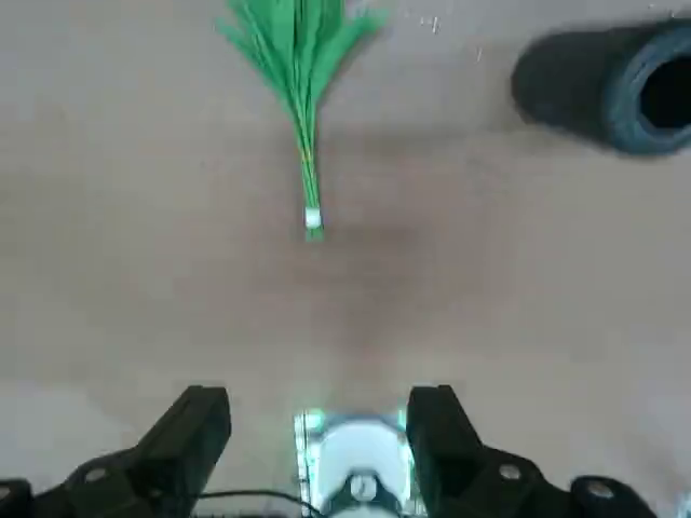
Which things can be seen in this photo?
A bundle of green stems and leaves, a dark hollow cylinder-shaped object, and a black gripper with a pale, lit part between its jaws.
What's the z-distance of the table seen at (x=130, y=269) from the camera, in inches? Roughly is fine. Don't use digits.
twenty-two inches
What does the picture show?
A black gripper is over a plain, pale brownish surface on which a bunch of green stems with leaves and a dark, open-ended cylindrical container are lying.
